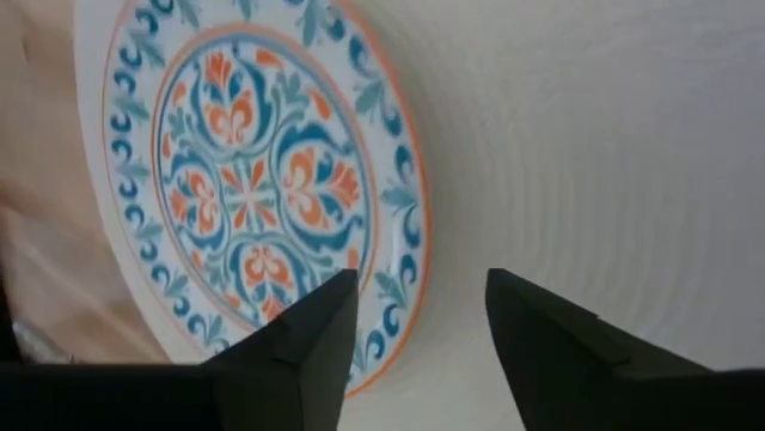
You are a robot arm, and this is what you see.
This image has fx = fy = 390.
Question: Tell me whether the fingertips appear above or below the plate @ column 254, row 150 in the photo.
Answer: below

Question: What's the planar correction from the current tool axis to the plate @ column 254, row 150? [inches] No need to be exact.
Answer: left 3; up 1

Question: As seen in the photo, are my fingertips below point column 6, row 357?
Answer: no

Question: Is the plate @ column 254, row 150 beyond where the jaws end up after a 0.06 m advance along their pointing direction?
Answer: yes

